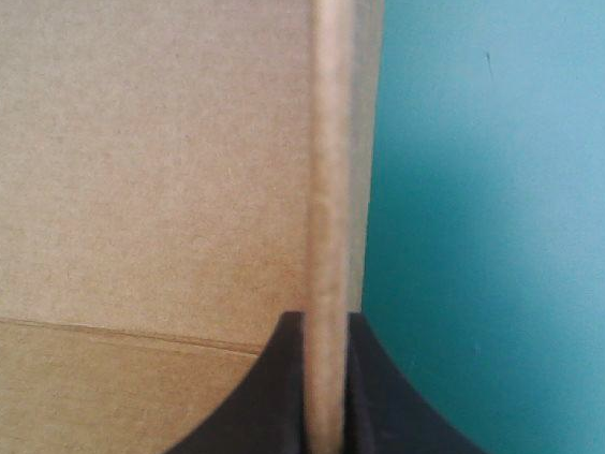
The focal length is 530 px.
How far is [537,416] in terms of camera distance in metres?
0.292

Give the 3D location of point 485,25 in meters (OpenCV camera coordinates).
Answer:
(0.113, -0.124, 0.322)

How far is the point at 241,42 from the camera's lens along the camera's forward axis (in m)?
0.160

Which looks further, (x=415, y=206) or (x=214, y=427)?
(x=415, y=206)

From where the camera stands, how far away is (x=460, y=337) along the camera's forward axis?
31.2 centimetres

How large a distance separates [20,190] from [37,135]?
20mm

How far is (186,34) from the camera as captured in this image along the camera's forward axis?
0.162 meters

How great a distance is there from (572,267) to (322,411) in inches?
9.85

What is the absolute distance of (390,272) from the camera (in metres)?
0.332

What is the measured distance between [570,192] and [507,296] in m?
0.068

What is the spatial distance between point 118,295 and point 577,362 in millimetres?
241

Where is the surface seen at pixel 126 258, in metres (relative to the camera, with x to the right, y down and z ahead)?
(-0.059, 0.010, 0.179)

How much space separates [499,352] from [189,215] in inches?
8.32

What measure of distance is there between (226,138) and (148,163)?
27 mm

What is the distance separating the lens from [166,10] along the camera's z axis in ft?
0.534

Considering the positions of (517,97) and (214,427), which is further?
(517,97)

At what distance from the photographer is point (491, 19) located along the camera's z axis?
1.053 feet

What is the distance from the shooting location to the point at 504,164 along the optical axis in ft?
1.021

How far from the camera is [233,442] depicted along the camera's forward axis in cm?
7.1

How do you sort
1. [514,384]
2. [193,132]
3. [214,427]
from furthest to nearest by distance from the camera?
[514,384] → [193,132] → [214,427]

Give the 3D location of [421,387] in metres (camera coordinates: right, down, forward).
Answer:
(0.071, 0.096, 0.318)

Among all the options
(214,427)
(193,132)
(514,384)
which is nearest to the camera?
(214,427)

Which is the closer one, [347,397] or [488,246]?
[347,397]
